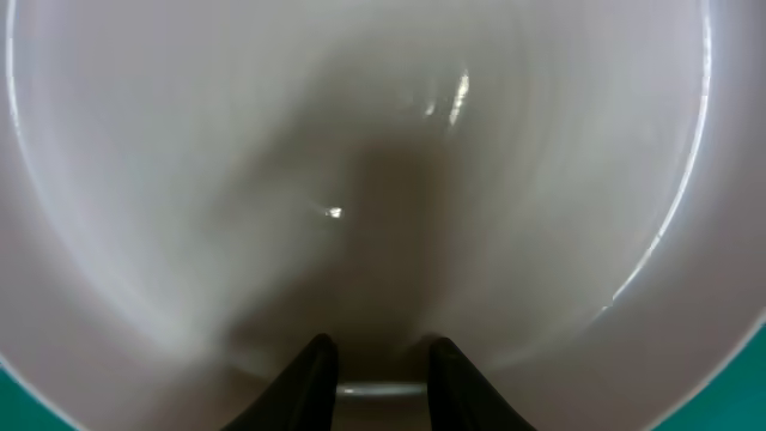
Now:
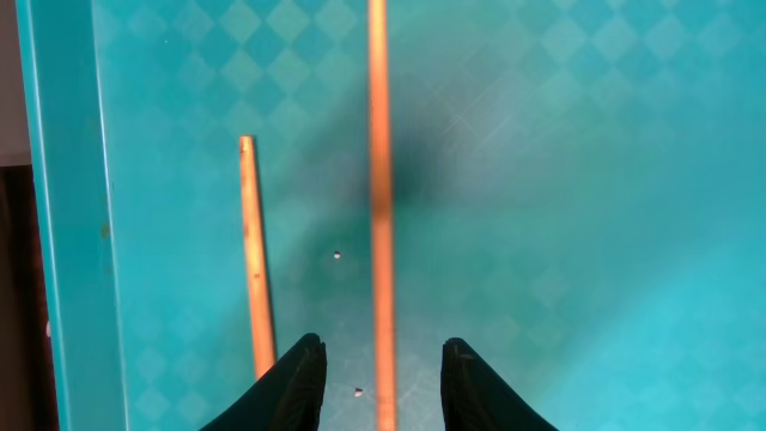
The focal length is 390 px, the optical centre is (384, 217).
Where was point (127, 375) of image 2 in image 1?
out of view
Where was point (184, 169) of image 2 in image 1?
out of view
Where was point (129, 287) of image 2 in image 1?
out of view
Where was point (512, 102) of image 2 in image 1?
out of view
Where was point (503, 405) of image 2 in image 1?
on the gripper
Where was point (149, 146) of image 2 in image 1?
out of view
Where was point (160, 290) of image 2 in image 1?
out of view
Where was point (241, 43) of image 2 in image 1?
out of view
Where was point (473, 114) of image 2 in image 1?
out of view
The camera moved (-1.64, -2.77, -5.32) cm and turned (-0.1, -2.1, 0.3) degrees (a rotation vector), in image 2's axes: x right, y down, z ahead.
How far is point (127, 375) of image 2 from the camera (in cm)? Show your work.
Same point in image 1: out of view, so can't triangulate
Estimated depth ≈ 16.0 cm
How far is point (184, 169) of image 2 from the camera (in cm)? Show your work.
Same point in image 1: out of view, so can't triangulate
Estimated depth ≈ 14.7 cm
